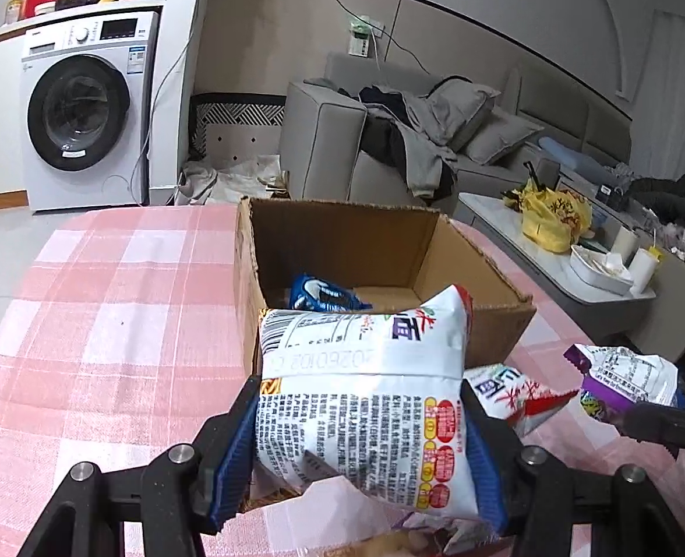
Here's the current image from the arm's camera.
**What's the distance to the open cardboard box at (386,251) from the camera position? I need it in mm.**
~467mm

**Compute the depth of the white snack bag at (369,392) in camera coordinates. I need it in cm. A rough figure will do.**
~9cm

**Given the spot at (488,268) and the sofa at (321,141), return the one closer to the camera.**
the spot at (488,268)

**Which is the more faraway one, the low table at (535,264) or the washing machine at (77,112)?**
the washing machine

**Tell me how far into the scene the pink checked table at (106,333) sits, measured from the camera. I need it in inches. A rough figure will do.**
~14in

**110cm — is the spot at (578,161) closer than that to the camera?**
nope

